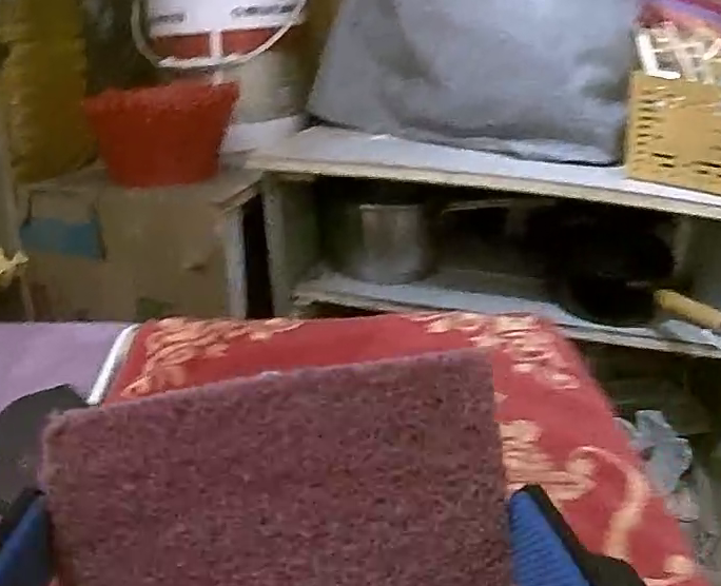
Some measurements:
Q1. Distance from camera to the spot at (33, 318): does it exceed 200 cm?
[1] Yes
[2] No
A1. 2

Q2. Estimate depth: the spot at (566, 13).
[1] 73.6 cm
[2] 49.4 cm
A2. 1

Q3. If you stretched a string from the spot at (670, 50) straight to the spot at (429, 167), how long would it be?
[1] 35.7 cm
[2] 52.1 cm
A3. 1

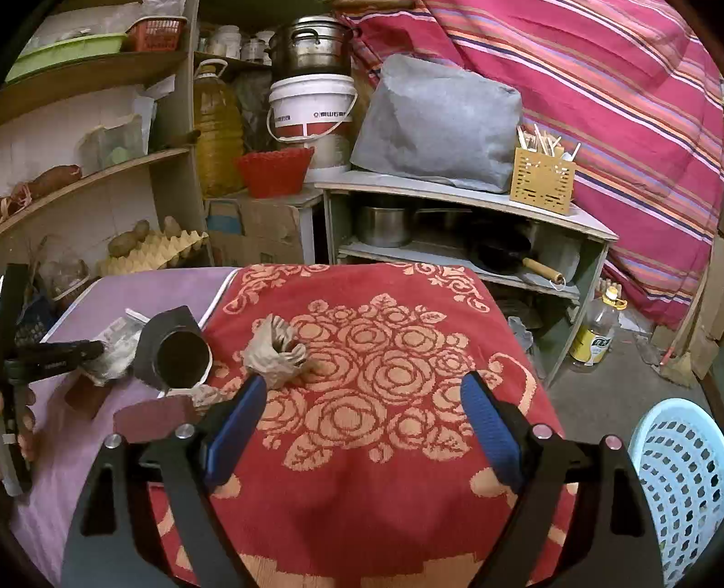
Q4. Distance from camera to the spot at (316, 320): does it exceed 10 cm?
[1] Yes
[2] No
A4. 1

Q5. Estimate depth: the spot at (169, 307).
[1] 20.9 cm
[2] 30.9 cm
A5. 2

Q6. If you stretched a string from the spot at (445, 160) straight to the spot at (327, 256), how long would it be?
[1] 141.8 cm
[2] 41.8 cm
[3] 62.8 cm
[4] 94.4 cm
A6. 2

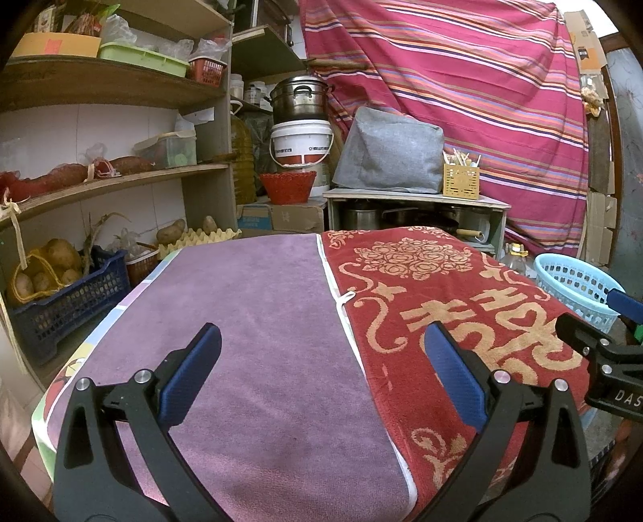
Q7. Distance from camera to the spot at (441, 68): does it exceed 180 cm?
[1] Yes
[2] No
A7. 2

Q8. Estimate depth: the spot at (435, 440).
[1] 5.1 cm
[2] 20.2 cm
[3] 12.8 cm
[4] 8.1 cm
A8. 3

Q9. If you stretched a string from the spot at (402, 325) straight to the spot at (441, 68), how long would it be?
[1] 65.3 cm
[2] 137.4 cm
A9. 2

